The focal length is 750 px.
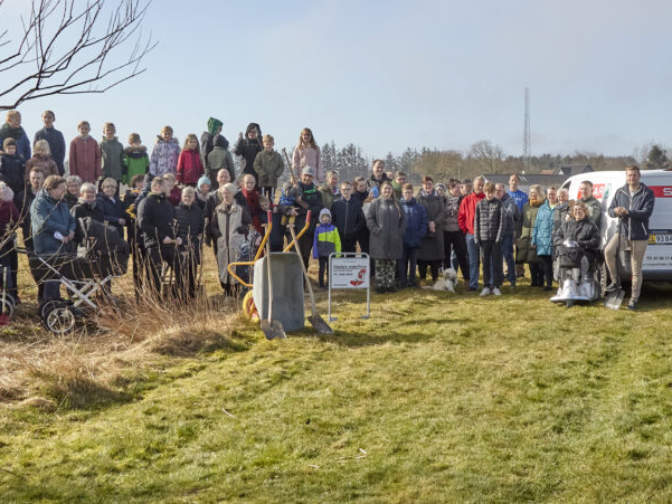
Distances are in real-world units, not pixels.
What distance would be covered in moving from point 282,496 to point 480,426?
6.67 feet

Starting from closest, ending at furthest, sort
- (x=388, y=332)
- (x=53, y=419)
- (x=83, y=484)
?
(x=83, y=484) → (x=53, y=419) → (x=388, y=332)

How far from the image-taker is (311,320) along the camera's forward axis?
10.1 meters

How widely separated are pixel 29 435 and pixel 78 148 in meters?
8.80

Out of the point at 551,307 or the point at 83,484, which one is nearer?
the point at 83,484

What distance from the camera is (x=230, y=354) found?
9026mm

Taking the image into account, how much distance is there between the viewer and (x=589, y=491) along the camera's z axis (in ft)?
16.7

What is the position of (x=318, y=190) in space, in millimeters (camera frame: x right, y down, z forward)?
(-331, -1132, 13879)

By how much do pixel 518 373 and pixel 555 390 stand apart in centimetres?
62

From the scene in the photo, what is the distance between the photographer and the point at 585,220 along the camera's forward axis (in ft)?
38.3

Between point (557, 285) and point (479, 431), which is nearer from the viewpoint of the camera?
point (479, 431)

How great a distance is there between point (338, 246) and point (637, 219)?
4.88m

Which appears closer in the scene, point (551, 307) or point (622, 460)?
point (622, 460)

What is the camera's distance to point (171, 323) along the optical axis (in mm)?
9739

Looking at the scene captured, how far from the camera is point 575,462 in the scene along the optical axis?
18.3 ft

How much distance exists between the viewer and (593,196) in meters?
12.2

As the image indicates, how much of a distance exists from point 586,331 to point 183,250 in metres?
5.92

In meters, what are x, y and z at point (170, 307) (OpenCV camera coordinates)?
(-2.25, 0.76, 10.19)

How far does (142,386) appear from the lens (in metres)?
7.74

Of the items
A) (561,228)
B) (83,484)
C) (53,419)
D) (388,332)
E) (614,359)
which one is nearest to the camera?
(83,484)

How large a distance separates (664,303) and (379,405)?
6736 mm

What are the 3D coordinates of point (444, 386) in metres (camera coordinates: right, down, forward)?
(1.08, 1.34, 7.56)

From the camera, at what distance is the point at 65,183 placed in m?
10.0
